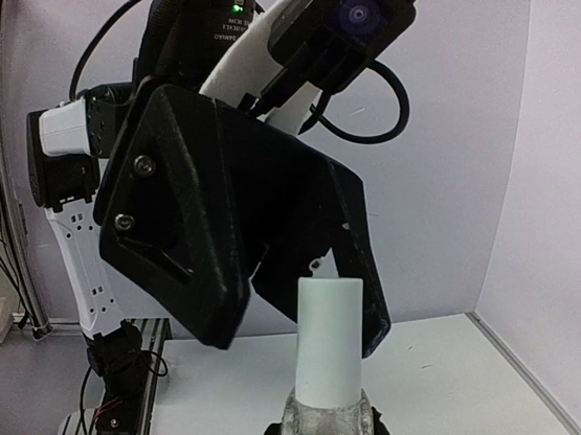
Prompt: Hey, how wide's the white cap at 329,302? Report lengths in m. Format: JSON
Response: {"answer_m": 0.014}

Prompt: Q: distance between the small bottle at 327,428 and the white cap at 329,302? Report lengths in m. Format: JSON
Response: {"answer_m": 0.029}

